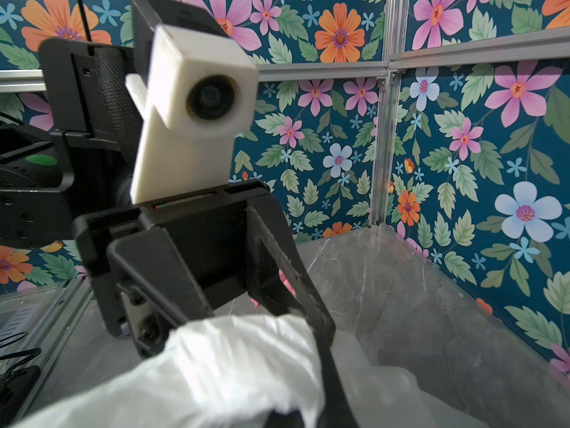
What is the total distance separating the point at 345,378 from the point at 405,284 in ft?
0.799

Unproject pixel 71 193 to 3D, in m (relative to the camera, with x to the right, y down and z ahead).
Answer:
(-0.141, -0.013, 0.171)

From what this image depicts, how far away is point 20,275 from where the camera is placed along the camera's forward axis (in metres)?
0.583

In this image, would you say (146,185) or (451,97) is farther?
(451,97)

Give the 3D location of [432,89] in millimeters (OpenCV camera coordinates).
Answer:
(304, -238, 465)

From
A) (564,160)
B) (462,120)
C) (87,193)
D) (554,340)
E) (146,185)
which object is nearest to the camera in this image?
(146,185)

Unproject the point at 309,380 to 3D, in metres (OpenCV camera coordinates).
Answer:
(0.007, 0.043, 0.068)

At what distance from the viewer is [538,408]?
11.48 inches

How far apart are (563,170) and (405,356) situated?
1.074 feet

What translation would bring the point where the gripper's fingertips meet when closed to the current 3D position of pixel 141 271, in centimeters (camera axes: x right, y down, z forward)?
(-6.3, -2.8, 0.1)

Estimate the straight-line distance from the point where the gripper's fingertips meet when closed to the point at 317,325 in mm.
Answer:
11

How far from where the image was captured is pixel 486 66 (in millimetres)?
358

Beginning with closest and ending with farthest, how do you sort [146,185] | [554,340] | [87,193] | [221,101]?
[221,101] < [146,185] < [87,193] < [554,340]

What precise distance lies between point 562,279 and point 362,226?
0.464 meters

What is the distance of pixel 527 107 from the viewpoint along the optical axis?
0.313 metres

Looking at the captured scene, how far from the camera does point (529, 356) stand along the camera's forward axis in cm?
34.5

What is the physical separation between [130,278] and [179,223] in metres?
0.029

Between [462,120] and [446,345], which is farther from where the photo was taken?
[462,120]

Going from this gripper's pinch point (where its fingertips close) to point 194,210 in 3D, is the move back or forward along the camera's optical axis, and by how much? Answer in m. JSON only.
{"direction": "forward", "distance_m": 0.030}

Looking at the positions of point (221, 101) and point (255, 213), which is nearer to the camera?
point (221, 101)

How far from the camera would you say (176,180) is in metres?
0.131

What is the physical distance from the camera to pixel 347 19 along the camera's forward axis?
503 mm

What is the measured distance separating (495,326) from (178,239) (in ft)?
1.723

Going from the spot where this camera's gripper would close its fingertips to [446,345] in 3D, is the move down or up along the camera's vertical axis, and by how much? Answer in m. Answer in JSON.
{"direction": "down", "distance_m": 0.152}

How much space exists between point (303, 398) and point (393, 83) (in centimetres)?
65.2

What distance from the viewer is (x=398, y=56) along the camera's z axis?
509mm

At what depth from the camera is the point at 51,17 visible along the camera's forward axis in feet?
1.377
